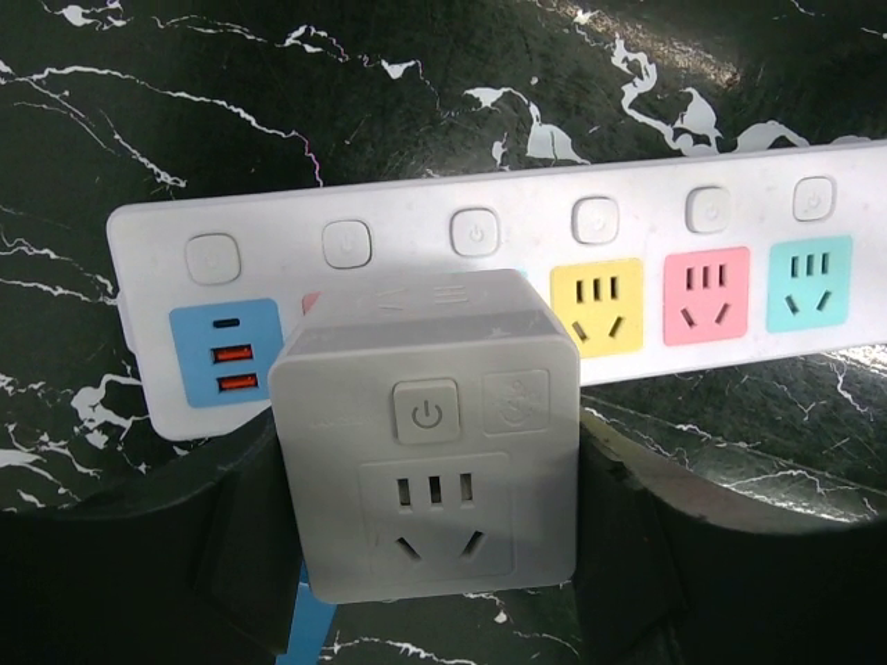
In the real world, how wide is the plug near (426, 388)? Somewhere near 58 millimetres.
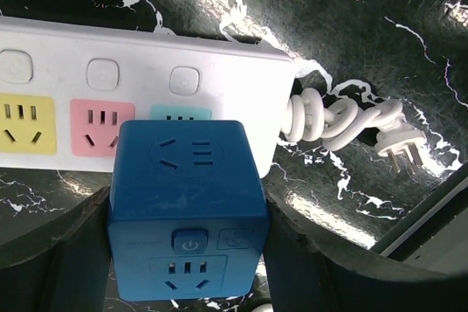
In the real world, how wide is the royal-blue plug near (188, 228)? Somewhere near 55 millimetres.
